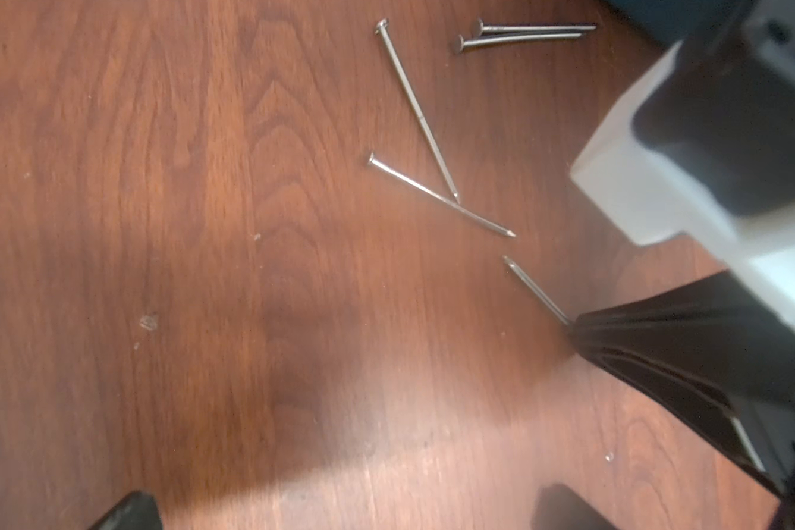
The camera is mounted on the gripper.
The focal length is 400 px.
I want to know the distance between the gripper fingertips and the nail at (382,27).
15.6 cm.
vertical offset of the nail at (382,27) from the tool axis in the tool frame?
Up: 9.7 cm.
